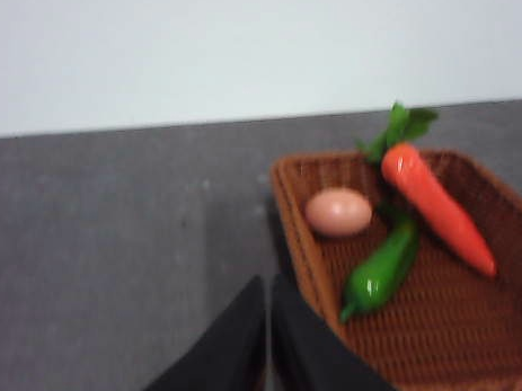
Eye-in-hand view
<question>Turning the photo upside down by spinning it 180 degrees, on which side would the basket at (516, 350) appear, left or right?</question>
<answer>left</answer>
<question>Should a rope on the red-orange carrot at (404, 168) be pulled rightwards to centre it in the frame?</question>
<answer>no</answer>
